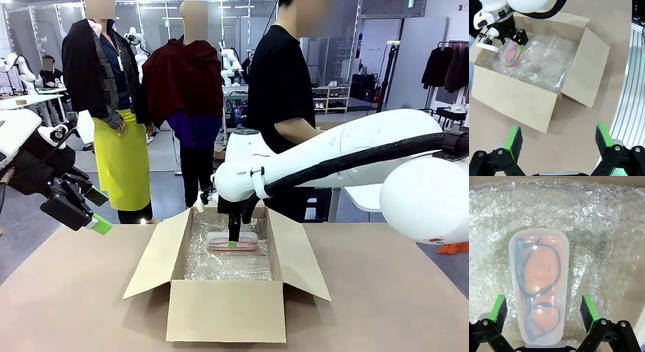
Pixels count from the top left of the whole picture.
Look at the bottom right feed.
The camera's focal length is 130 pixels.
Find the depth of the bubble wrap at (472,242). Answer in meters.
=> 0.130 meters
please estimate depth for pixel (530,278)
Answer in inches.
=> 5.5 inches
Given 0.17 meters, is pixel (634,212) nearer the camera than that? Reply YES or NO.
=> YES
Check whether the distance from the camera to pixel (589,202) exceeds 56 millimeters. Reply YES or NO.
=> YES
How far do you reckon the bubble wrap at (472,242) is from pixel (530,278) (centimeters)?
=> 8.1 centimeters
